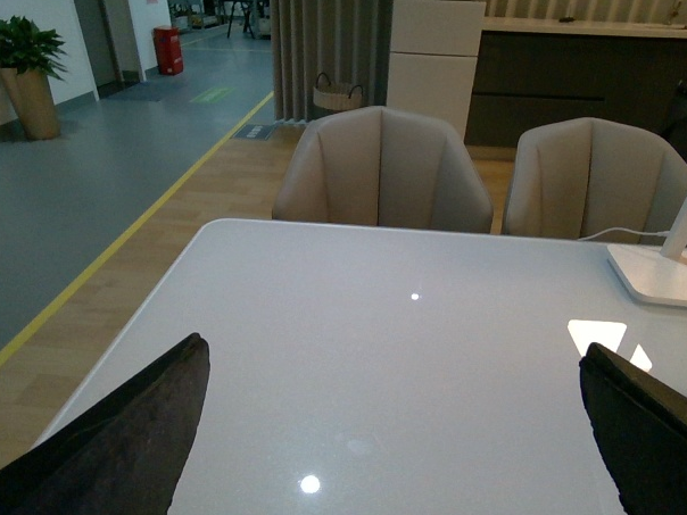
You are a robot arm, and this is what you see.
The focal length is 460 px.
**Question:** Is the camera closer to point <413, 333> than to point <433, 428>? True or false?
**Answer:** false

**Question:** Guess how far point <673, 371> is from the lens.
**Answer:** 56.5 cm

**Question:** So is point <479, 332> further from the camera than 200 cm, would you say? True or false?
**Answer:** false

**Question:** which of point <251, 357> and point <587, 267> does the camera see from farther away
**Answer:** point <587, 267>

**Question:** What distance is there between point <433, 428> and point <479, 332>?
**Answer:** 18.4 cm

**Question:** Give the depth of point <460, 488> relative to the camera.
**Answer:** 42.3 cm

